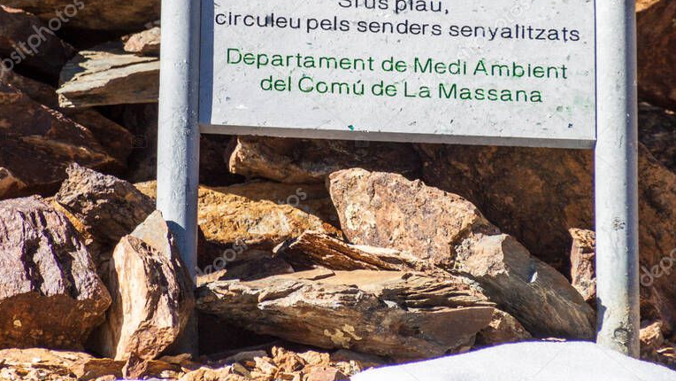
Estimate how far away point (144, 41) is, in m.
5.664
